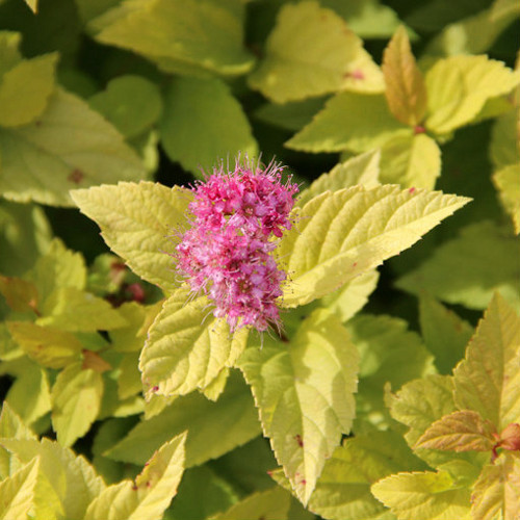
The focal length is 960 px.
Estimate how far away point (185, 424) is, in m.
0.204
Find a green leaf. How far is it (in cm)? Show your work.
Pixel: (306, 396)
Edge pixels: (297, 496), (314, 311)
Span in the image = sqrt((314 - 297)^2 + (496 - 311)^2) = 186 px
Physical span: about 3.4 cm
Distance = focal length * physical span / span in the image = 960 * 3.4 / 186 = 17.5 cm
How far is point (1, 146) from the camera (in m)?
0.223
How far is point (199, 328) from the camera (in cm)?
17.2
